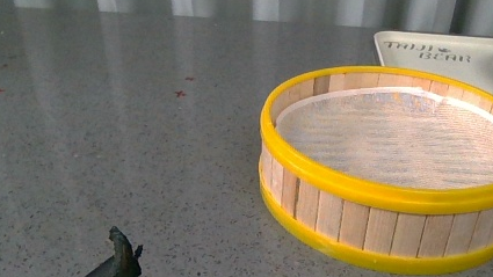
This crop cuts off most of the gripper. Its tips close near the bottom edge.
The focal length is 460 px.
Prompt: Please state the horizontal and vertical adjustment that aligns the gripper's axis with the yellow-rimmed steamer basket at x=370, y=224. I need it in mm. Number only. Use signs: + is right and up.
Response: [47, -113]

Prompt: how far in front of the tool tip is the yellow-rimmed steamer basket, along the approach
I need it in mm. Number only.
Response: 166

